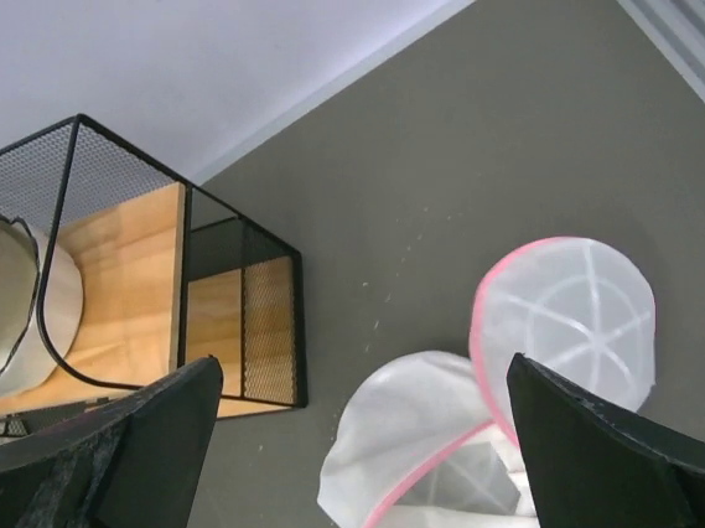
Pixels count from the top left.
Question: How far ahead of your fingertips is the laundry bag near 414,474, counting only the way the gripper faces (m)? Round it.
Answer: 0.03

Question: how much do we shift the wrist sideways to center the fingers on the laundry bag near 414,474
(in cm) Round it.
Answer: right by 3

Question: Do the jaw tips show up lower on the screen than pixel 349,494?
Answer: no

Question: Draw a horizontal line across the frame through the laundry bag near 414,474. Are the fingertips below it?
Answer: no

